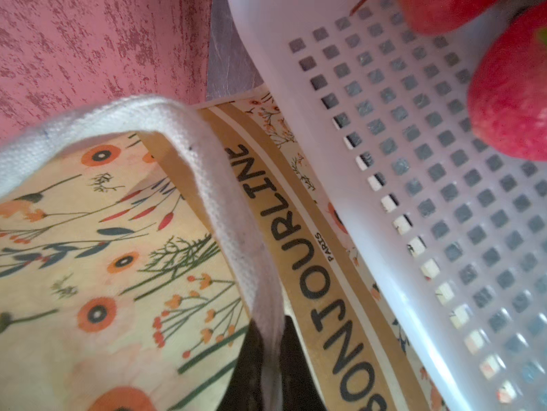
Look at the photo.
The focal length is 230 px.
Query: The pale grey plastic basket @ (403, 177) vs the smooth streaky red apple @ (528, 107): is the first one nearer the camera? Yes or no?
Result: No
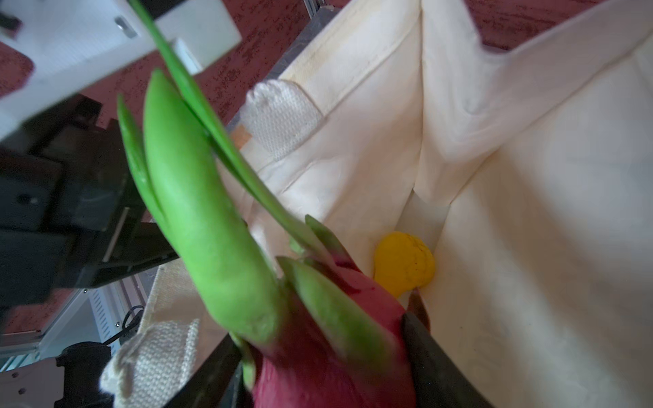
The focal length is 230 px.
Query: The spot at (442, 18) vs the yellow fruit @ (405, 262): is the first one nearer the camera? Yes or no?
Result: Yes
